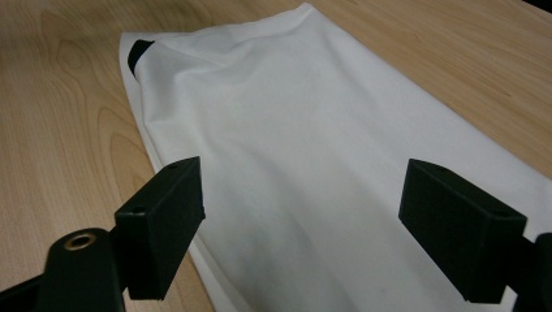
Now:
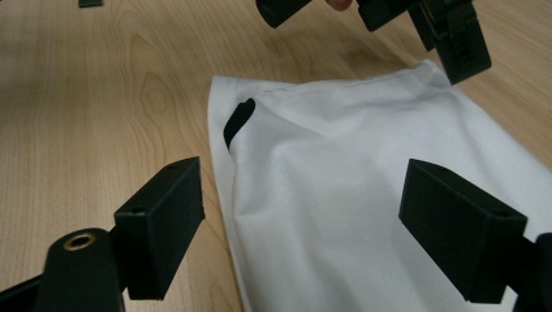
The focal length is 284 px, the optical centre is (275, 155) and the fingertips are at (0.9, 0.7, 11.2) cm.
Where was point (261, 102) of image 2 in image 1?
[165, 46]
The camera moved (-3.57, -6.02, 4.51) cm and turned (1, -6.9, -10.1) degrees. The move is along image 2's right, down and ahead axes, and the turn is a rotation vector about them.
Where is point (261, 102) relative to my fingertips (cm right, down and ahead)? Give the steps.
Match in image 1: (165, 46)
Lens distortion: small
With the camera's turn undone = (165, 46) rotated by (-1, 6.9, 10.1) degrees = (222, 41)
Disparity in y = 41 − 102 = -61 px
Pixels from centre = 41 − 155 = -114 px
Depth = (focal length × move down − pixels from centre × move ahead) ÷ disparity = (284 × (-6.02) − (-114) × 4.51) ÷ (-61) = (-1709.68 − (-514.14)) ÷ (-61) = -1195.54 ÷ (-61) = 19.6 cm
Right of the camera = (x − centre x) × depth ÷ focal length = (261 − 275) × 19.6 ÷ 284 = -1.0 cm
Down from the camera = (y − centre y) × depth ÷ focal length = (102 − 155) × 19.6 ÷ 284 = -3.7 cm
From the fingertips = (right, down, depth) − fingertips = (-1.0, -3.7, 19.6) − (0.9, 0.7, 11.2) = (-1.9, -4.4, 8.4) cm
Between the fingers? no
